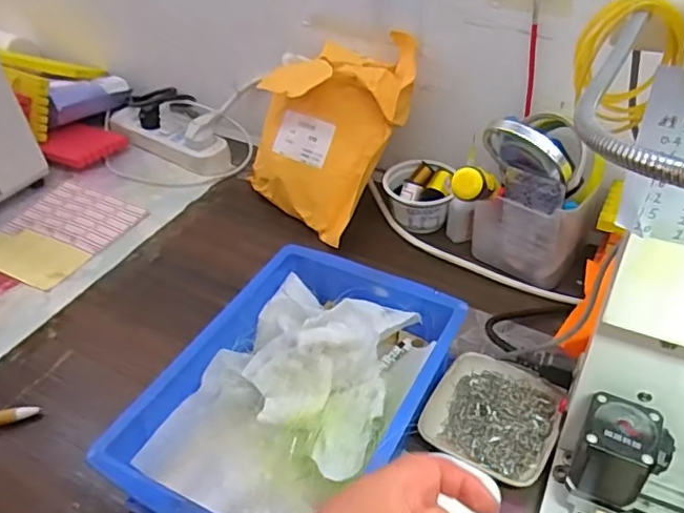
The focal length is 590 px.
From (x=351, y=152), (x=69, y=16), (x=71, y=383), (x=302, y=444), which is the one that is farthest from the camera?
(x=69, y=16)

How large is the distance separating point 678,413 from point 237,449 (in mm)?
306

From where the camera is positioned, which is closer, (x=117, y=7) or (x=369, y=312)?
(x=369, y=312)

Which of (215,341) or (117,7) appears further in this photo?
(117,7)

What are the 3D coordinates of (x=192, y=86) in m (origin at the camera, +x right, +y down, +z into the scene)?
(-0.208, -0.238, 0.846)

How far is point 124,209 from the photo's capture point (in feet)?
2.378

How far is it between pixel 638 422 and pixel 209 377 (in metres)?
0.305

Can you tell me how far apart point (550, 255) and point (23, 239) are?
1.887 feet

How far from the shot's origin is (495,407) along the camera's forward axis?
463 mm

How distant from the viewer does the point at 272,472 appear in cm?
42.3

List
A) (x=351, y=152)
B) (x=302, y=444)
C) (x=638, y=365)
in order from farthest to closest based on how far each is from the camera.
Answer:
(x=351, y=152), (x=302, y=444), (x=638, y=365)

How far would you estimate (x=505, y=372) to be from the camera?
0.484 metres

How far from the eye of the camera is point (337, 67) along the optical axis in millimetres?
617

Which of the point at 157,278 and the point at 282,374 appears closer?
the point at 282,374

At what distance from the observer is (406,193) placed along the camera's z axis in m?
0.638

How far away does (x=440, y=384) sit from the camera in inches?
18.87

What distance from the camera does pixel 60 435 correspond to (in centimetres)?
49.6

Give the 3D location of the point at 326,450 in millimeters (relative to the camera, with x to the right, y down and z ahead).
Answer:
(-11, 139, 424)

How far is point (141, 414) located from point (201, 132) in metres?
0.439

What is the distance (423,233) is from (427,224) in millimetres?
13

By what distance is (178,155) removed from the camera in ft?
2.595

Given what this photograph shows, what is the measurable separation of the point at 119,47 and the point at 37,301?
0.422 m

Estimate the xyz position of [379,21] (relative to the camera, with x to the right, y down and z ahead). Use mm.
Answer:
(40, -245, 614)
